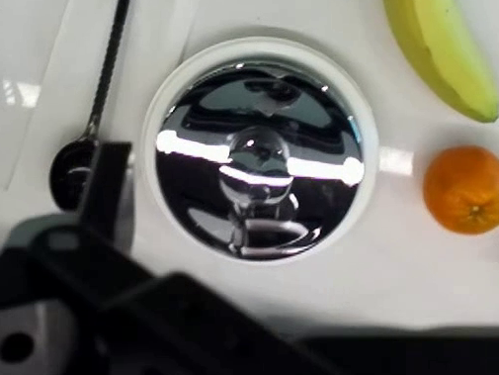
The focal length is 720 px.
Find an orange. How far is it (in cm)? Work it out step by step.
Location: (467, 196)
Edge pixels: (467, 146), (467, 234)
Apparent span = 234 - 146 = 88 px
Actual span ~ 5.1 cm
Distance from the camera = focal length * actual span / apparent span = 720 * 5.1 / 88 = 41.7 cm
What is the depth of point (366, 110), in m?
0.439
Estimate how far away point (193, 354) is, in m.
0.084
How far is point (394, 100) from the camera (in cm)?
44.8
